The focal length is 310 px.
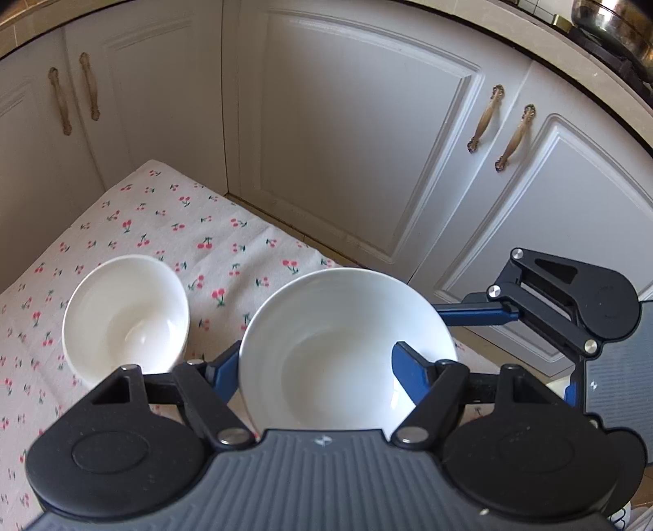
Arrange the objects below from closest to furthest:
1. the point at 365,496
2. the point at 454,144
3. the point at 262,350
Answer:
the point at 365,496
the point at 262,350
the point at 454,144

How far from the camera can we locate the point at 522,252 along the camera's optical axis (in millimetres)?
146

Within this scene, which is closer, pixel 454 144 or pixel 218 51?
pixel 454 144

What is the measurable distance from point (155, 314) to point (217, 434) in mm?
218

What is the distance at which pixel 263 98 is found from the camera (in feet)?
2.058

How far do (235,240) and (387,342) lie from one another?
193 mm

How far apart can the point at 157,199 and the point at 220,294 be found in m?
0.160

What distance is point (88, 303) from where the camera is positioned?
19.0 centimetres

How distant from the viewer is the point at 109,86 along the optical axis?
37.7 cm

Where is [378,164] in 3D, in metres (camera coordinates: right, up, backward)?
(0.118, 0.233, -0.610)

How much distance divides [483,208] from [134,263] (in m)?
0.577

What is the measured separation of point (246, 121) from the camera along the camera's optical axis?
0.702m

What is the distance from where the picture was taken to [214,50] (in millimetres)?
542

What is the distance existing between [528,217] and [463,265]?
210 mm

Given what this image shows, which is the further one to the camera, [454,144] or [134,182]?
[454,144]

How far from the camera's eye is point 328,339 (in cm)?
16.1

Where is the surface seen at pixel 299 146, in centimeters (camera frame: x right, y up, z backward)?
(-5.6, 30.5, -68.3)

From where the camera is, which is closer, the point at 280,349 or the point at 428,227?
the point at 280,349

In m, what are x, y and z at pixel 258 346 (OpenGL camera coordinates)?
(-0.030, -0.033, -0.134)

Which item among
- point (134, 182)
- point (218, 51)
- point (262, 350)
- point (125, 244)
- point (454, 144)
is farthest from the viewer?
point (218, 51)

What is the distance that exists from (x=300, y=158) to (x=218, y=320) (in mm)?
567

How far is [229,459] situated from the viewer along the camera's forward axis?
53 millimetres

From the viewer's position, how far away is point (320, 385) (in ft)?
0.507
